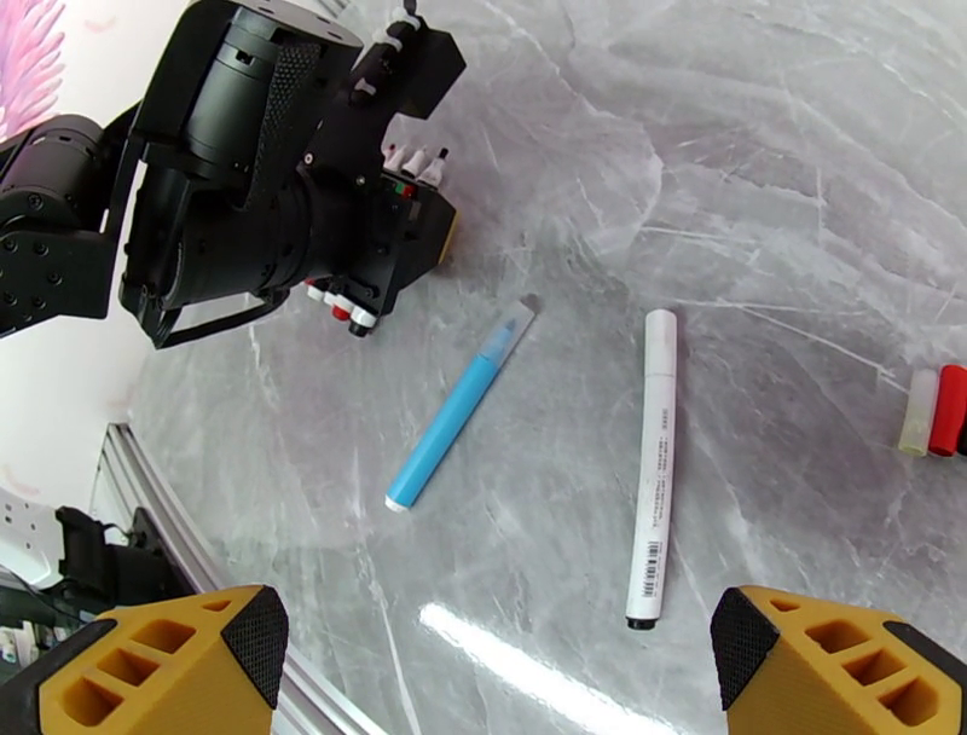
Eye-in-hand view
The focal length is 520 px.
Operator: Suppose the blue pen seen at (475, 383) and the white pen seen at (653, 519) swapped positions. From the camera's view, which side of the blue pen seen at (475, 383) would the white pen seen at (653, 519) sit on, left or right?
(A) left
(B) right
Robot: (A) left
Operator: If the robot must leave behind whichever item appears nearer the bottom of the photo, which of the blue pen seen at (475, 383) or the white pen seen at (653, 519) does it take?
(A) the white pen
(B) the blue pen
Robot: (B) the blue pen
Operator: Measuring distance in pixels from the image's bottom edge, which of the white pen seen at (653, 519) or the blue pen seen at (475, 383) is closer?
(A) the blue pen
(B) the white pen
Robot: (B) the white pen
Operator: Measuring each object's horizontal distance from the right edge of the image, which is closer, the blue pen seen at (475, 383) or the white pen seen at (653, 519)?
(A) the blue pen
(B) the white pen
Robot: (B) the white pen
